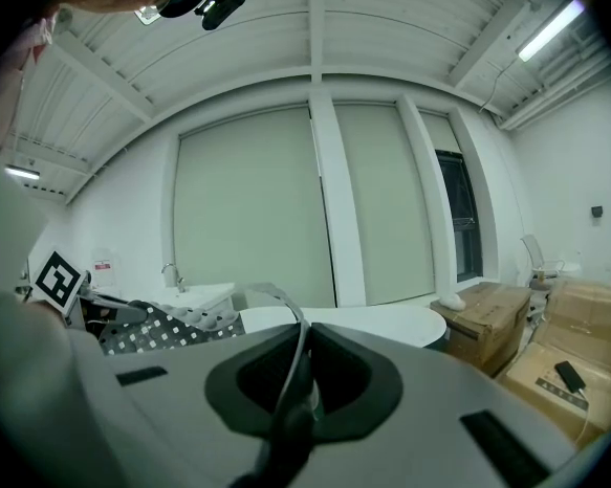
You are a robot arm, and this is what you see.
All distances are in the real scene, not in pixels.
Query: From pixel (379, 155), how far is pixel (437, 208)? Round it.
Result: 0.7 metres
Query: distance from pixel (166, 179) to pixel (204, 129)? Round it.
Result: 0.7 metres
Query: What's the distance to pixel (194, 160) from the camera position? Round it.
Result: 1.4 metres
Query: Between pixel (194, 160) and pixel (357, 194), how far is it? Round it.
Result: 1.7 metres
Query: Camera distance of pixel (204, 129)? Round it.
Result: 1.4 metres
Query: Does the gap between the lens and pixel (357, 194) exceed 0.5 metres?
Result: Yes
